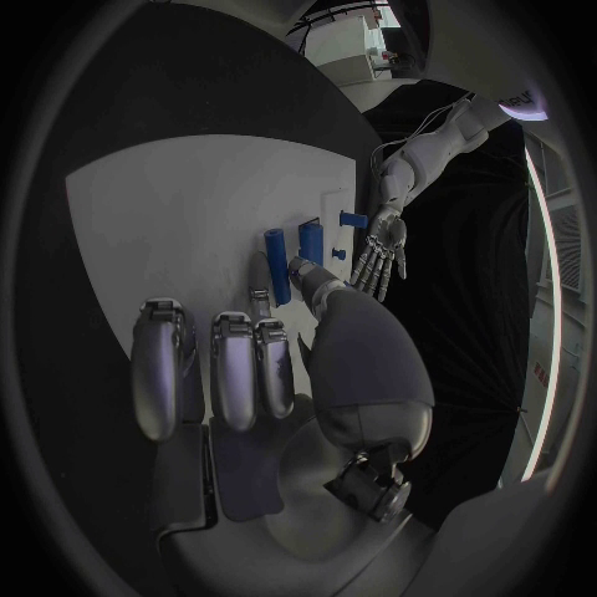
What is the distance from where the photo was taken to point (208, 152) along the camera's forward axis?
88mm

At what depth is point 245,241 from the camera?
13.1cm

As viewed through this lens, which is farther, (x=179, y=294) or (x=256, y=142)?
(x=256, y=142)

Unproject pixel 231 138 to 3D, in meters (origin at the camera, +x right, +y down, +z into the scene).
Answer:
(-0.046, -0.094, 0.098)

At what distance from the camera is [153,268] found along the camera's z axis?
3.06 inches

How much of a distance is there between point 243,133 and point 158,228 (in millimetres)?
85

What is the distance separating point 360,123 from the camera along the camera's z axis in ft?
0.959

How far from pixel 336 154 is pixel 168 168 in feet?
0.797

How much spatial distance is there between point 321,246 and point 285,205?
5.0cm

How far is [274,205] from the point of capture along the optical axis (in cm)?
14.8

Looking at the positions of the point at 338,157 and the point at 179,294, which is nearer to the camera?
the point at 179,294

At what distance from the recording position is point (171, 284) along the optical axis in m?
0.089

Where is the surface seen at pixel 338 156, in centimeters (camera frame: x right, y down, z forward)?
(7.3, -18.7, 23.3)

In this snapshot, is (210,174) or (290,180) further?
(290,180)

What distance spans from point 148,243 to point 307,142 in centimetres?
18.4

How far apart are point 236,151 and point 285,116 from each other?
73 mm

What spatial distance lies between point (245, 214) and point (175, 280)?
6.7 cm

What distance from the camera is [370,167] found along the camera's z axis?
0.400 m

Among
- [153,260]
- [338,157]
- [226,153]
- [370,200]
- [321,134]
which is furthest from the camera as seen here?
[370,200]

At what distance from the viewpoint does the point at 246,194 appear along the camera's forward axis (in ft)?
0.399

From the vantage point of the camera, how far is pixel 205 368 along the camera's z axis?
0.397 feet

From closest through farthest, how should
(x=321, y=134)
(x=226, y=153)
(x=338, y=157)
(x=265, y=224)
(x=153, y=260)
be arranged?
(x=153, y=260) < (x=226, y=153) < (x=265, y=224) < (x=321, y=134) < (x=338, y=157)

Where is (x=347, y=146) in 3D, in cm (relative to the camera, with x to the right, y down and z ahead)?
(10.0, -22.8, 25.7)
